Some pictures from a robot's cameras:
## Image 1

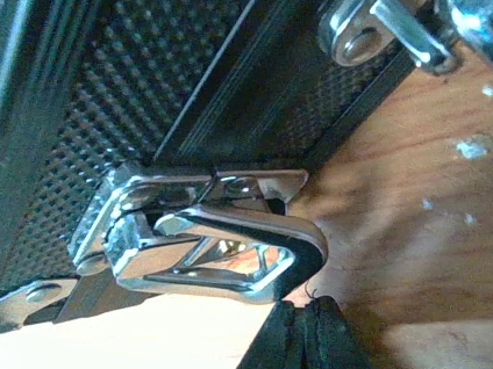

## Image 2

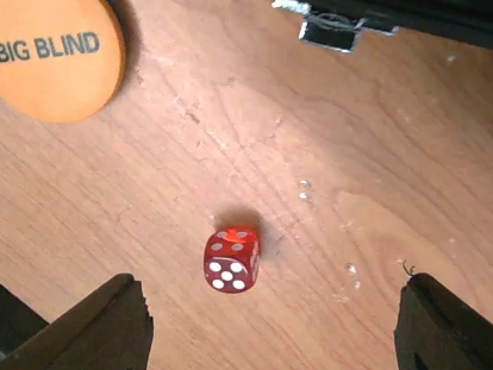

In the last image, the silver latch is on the right.
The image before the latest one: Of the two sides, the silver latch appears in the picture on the left.
